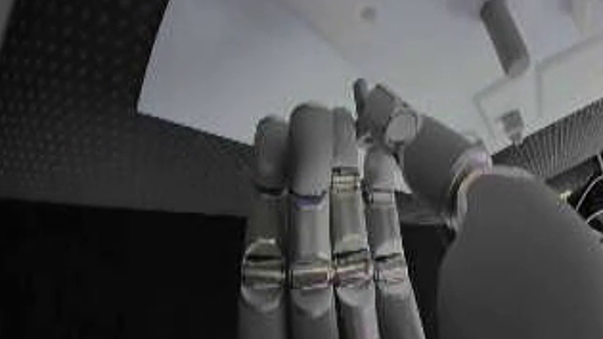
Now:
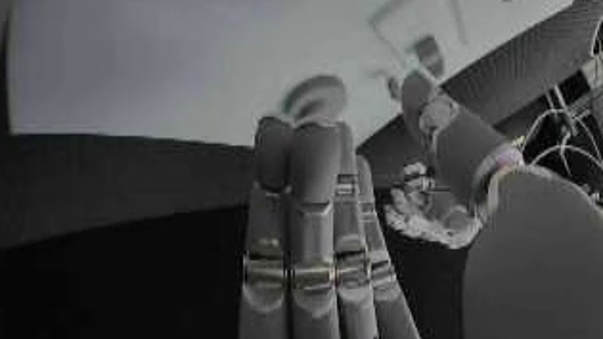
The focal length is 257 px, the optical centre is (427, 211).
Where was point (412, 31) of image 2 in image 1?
[504, 106]
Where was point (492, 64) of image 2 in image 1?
[558, 131]
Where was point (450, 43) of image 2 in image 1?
[530, 116]
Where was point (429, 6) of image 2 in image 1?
[521, 88]
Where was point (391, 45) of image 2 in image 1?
[486, 115]
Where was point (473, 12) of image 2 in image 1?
[552, 93]
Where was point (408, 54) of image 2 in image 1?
[496, 123]
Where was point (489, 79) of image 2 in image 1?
[552, 143]
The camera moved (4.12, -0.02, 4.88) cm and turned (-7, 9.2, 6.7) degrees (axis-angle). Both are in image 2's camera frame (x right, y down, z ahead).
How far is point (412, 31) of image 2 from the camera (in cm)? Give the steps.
Same point in image 1: (504, 106)
Lens distortion: too large to triangulate
Depth ≈ 20.8 cm
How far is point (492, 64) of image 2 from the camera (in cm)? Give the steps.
Same point in image 1: (558, 131)
Lens distortion: too large to triangulate
Depth ≈ 35.9 cm
